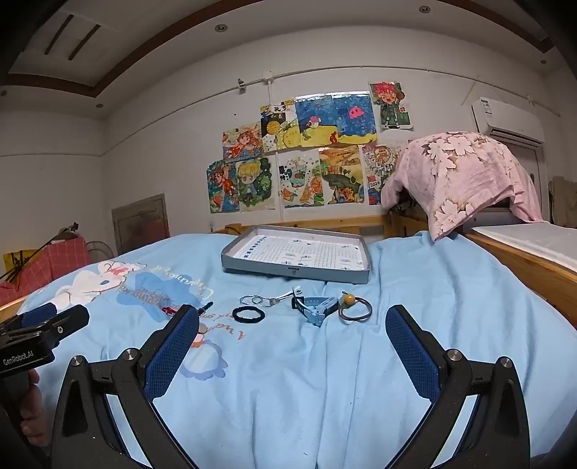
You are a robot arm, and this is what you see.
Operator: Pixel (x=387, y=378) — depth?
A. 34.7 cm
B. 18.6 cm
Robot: B
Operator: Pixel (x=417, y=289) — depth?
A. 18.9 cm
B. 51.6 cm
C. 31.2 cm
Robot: C
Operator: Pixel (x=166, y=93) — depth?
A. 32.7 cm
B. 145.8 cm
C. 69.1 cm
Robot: B
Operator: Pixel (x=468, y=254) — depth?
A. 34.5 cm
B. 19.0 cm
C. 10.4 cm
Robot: A
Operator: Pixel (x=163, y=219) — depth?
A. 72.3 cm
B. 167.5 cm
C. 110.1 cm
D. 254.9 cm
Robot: B
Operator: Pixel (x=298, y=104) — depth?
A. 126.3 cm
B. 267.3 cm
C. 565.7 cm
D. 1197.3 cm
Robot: A
